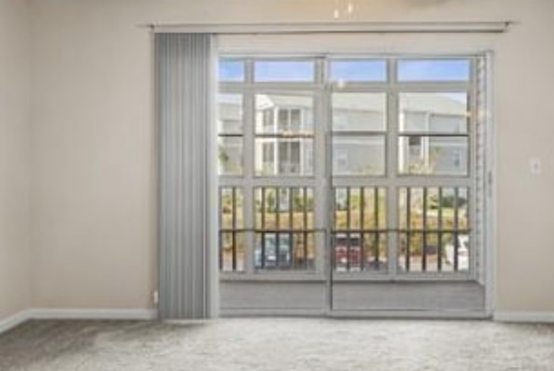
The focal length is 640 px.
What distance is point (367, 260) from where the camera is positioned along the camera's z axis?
19.2 ft

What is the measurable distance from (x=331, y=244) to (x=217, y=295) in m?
1.07

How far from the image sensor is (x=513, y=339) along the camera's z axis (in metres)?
4.30

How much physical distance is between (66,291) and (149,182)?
109 centimetres

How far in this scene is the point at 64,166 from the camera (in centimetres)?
511

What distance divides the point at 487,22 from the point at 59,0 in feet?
10.9

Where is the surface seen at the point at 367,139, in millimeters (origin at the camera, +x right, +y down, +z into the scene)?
(831, -419, 5724)

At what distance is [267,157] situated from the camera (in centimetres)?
610

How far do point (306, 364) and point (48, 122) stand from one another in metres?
2.82

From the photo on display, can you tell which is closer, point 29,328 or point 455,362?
point 455,362

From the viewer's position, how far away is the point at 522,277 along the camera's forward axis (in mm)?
4803

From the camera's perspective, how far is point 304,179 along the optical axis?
5.99 metres

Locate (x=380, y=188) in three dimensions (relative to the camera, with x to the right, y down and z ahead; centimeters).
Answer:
(97, 3, 585)

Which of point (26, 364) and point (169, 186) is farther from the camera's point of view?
point (169, 186)

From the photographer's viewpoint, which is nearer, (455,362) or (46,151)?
(455,362)

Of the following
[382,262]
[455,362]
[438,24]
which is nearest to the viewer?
[455,362]

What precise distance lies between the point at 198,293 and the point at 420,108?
2512 mm

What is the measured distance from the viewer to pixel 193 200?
4.98 m

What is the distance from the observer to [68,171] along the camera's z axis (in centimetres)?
511

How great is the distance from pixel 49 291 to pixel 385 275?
2.89 meters

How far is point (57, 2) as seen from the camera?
5112 mm

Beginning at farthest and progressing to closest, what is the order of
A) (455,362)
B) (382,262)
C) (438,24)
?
(382,262) → (438,24) → (455,362)

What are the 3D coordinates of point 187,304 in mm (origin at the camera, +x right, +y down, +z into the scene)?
(-679, 922, 4988)
